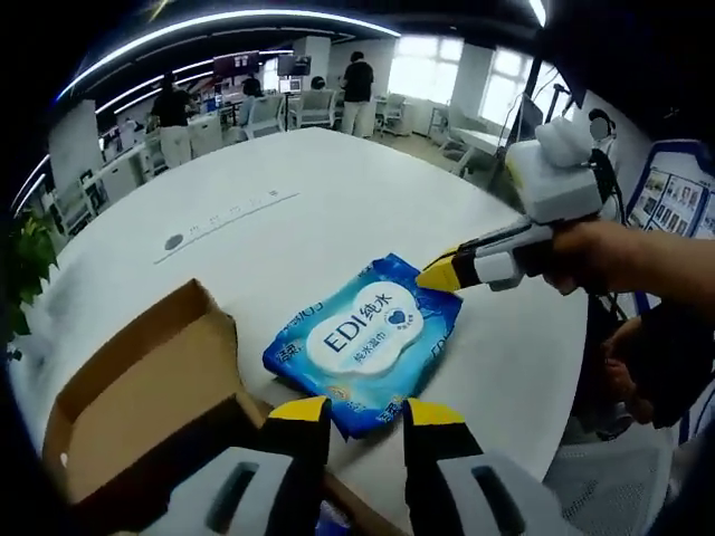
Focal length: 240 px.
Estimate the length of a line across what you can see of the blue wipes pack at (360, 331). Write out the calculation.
Real size ≈ 11.0 cm
Edges: (325, 301), (422, 384)
Size in pixels = sqrt((422 - 325)^2 + (384 - 301)^2) = 128 px
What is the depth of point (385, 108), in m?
3.157
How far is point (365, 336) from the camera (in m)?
0.187
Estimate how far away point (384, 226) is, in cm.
36.6
